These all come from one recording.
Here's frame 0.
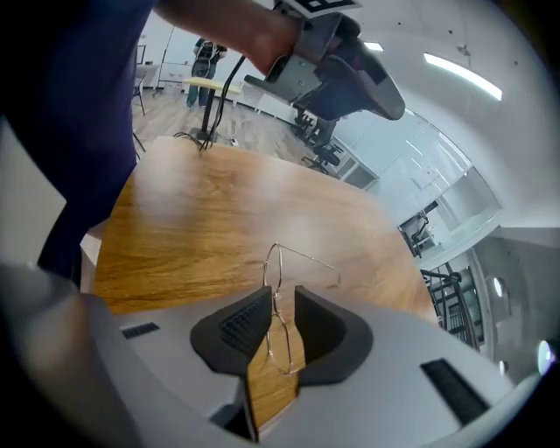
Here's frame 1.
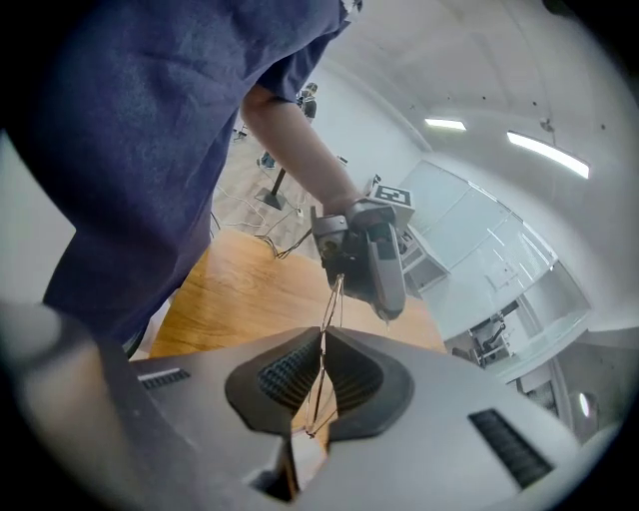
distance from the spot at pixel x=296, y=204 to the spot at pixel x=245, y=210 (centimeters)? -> 91.1 centimetres
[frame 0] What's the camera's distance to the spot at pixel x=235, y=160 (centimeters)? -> 26.3 centimetres
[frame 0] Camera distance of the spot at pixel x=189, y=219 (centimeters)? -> 15.3 centimetres
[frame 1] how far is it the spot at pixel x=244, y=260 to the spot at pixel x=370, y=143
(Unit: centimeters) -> 517.4 centimetres
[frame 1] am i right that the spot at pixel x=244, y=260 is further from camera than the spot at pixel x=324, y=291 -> no
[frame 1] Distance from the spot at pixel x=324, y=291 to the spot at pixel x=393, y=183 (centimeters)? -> 555.7 centimetres
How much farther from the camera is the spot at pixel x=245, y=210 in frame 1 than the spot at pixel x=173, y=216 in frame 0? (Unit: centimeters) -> 155.1 centimetres
